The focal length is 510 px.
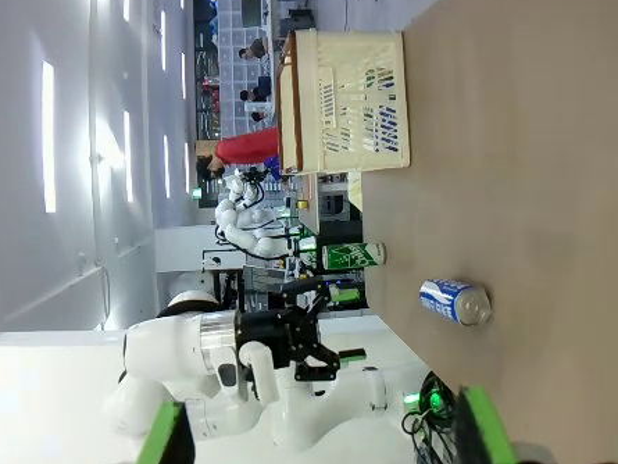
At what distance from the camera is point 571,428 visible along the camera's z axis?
1.373ft

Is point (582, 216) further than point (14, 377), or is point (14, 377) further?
point (14, 377)

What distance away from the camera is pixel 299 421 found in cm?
103.2

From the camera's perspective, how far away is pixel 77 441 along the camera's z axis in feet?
4.75

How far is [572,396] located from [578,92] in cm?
27.9

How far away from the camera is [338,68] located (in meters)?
0.81

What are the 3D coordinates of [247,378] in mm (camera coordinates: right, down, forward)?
(-77, 186, 623)

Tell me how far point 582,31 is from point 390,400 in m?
0.90

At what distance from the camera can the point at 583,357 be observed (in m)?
0.41

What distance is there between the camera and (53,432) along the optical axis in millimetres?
1447

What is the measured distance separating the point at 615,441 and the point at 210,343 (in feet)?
1.59

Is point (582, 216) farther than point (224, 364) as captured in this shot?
No

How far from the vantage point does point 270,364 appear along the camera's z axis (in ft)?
1.97

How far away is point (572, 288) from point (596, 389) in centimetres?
9.7

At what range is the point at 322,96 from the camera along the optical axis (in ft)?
2.67

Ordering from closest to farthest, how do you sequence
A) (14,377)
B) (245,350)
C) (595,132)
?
1. (595,132)
2. (245,350)
3. (14,377)

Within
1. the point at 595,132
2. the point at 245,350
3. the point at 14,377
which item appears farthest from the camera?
the point at 14,377

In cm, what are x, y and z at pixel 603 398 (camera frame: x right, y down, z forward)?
(25.9, 14.0, 37.3)

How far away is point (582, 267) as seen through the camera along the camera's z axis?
0.41 m

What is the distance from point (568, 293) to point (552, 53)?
0.739ft

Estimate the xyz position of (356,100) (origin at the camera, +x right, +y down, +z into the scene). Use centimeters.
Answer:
(8.0, -21.7, 81.7)

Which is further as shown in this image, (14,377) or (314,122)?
(14,377)

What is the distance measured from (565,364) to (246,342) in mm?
371
